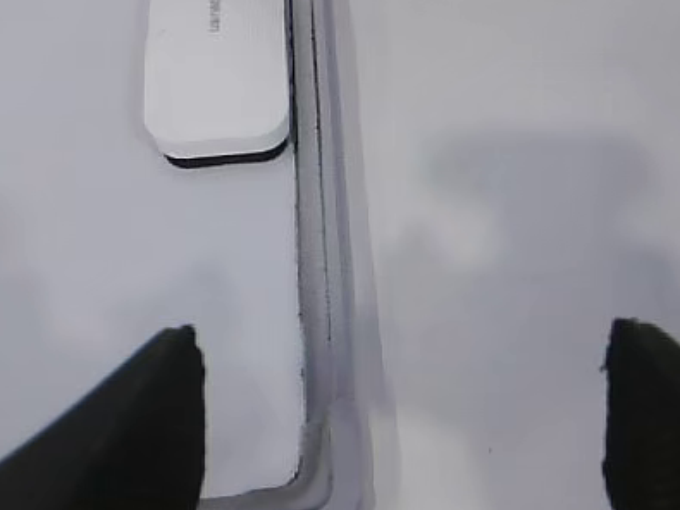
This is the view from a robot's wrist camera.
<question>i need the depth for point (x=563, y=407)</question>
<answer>31.6 centimeters.</answer>
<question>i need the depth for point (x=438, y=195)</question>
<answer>37.1 centimeters.</answer>
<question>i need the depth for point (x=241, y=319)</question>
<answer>34.0 centimeters.</answer>
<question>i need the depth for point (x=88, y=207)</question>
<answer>37.4 centimeters.</answer>
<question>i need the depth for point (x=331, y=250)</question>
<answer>35.0 centimeters.</answer>
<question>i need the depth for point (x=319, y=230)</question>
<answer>35.6 centimeters.</answer>
